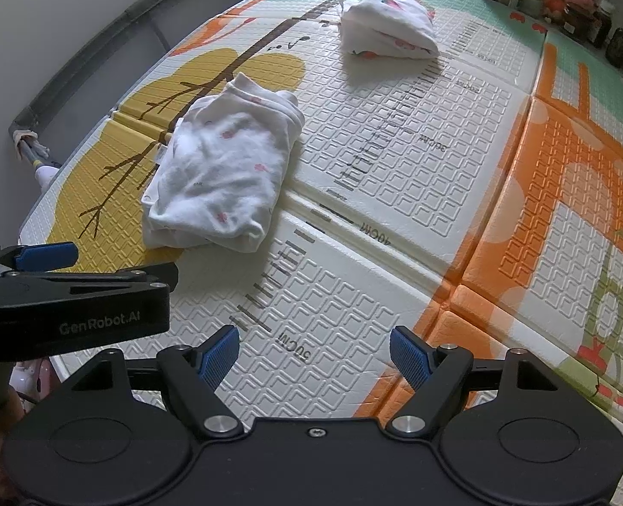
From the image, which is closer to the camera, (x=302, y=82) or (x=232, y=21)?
(x=302, y=82)

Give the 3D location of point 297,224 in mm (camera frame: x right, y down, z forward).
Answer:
(-11, -23, 267)

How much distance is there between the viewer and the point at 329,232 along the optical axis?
0.262m

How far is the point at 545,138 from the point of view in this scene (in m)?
0.266

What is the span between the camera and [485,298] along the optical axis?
22.4 cm

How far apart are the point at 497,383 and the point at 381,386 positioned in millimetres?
144

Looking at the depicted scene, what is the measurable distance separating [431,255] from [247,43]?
414 millimetres

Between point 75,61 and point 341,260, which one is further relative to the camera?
point 75,61

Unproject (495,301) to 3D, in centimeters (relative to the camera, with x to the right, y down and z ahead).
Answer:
(14.5, 3.8, 22.1)

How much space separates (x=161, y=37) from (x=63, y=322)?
60.03 inches

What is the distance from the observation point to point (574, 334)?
7.78 inches

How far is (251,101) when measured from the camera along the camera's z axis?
0.263 meters

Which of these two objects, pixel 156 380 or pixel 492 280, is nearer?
pixel 156 380

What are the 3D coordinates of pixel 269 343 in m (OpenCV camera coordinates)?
(-0.032, 0.068, 0.235)

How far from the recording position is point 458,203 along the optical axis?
25.4 cm

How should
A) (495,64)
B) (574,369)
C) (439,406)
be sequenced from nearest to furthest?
(439,406) → (574,369) → (495,64)

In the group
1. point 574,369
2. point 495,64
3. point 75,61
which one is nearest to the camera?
point 574,369

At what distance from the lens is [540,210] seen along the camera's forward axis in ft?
0.786

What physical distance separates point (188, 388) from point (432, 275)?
0.209m

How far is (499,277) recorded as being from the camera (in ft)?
0.745

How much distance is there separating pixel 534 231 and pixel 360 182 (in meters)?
0.165

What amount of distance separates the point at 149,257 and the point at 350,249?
189 mm

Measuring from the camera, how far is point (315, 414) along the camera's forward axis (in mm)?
212
